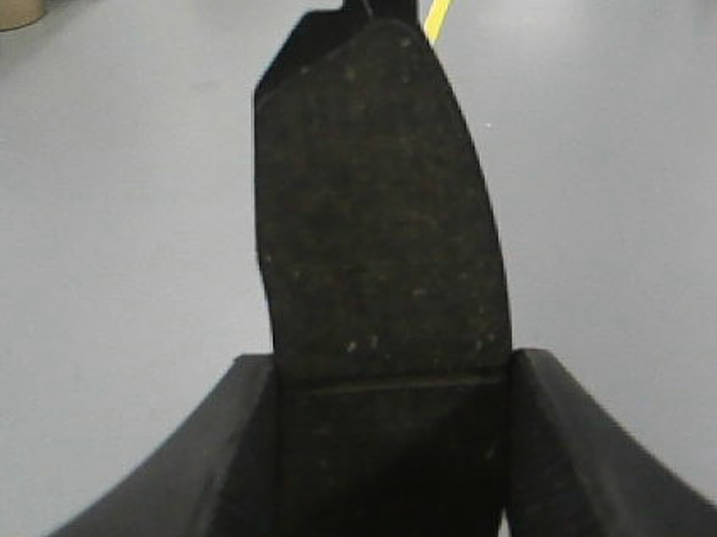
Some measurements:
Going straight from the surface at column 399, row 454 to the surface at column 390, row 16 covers 0.06m.
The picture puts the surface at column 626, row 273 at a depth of 1.69m.
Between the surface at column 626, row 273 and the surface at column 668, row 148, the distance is 0.52m.
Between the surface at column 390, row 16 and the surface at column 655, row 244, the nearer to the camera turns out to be the surface at column 390, row 16.
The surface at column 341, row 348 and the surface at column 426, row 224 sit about 0.02m from each other.
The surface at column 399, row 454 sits 0.12m from the camera.
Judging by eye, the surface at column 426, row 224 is 0.12m from the camera.
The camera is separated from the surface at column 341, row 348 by 0.12m.
